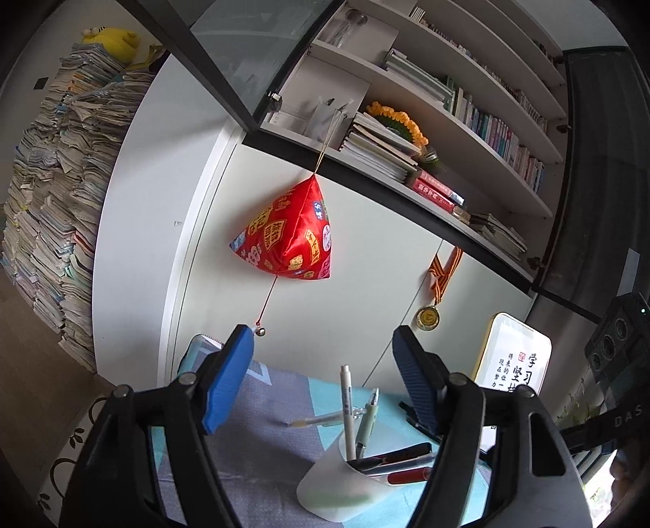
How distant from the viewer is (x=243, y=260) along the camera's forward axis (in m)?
0.510

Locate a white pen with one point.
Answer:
(346, 402)

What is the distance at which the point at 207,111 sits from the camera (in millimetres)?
365

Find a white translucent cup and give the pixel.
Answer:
(341, 487)

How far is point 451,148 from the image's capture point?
67.4cm

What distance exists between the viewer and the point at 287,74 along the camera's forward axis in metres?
0.422

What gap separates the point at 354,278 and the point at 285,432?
14.71 inches

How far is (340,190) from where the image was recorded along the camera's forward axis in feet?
1.646

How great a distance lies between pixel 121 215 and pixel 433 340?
83.8 cm

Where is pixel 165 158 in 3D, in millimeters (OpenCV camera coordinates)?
(-311, -207, 376)

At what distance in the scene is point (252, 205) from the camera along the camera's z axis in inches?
19.02

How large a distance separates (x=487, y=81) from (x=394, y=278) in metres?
0.723

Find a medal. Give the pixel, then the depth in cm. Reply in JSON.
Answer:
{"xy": [427, 316], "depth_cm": 59.5}

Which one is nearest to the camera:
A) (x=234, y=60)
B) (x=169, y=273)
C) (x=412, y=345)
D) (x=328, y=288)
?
(x=412, y=345)

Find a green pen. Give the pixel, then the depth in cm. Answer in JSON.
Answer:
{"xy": [368, 414], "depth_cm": 17.8}

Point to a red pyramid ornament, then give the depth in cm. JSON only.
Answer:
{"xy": [293, 236], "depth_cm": 35.5}

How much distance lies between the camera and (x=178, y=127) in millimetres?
364

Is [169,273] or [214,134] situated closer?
[214,134]

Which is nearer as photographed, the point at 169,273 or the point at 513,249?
the point at 169,273

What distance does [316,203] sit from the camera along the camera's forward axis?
433 mm

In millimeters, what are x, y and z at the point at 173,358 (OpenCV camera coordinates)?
(-413, 252, 546)

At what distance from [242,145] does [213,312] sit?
376 millimetres
